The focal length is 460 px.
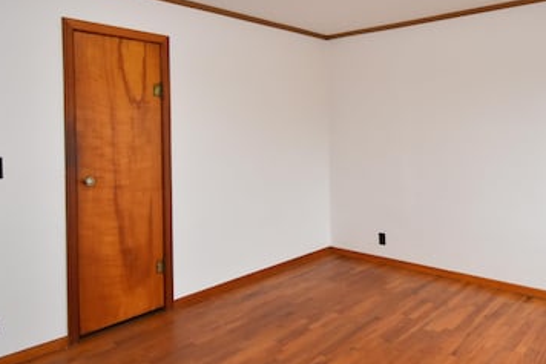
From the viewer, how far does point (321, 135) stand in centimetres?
485

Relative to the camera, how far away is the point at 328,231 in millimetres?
5011

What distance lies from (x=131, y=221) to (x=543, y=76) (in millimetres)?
3273

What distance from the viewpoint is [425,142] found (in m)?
4.04

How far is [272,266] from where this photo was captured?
4.42 meters

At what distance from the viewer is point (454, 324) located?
123 inches

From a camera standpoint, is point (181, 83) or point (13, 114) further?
point (181, 83)

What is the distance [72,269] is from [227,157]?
55.8 inches

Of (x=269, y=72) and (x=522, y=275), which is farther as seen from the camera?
(x=269, y=72)

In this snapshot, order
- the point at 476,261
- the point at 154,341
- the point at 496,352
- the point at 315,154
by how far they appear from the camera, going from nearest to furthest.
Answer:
the point at 496,352 → the point at 154,341 → the point at 476,261 → the point at 315,154

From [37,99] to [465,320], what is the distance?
3.16 m

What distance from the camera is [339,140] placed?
4.80 meters

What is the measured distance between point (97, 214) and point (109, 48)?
1128 millimetres

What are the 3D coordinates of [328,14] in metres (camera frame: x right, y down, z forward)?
(0.50, -1.47, 3.86)

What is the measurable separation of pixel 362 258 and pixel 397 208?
2.31 ft

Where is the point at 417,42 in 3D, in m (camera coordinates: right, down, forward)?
(1.35, -1.30, 3.99)

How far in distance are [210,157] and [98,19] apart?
1.31 m

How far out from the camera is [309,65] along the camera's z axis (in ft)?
15.2

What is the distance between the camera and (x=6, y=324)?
2982mm

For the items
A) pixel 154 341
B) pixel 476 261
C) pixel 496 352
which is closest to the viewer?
pixel 496 352

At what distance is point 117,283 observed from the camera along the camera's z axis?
11.3 ft

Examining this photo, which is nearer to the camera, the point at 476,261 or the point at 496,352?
the point at 496,352

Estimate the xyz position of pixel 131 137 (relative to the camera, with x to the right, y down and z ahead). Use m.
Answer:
(-0.98, -0.33, 3.40)
